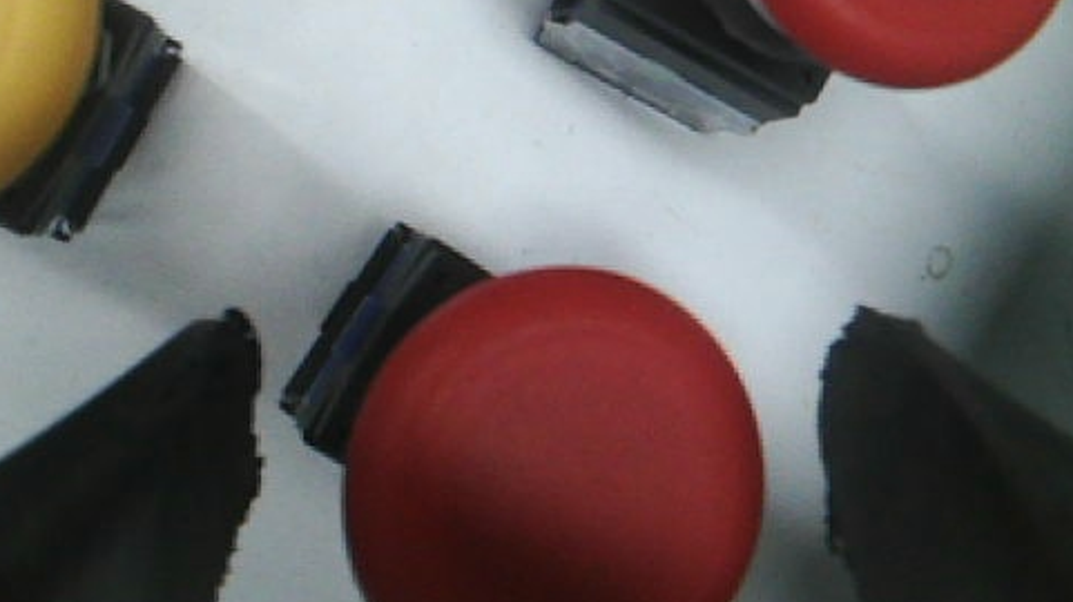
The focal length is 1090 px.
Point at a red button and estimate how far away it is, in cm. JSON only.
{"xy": [554, 491], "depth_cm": 9.5}
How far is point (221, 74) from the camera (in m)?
0.161
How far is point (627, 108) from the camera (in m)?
0.178
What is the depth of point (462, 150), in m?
0.170
